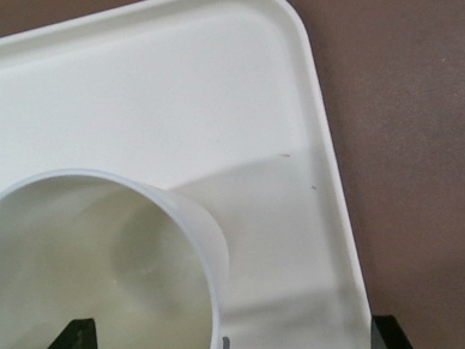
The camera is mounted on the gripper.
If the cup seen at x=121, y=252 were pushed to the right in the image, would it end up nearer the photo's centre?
yes

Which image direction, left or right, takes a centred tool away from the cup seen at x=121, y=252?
right

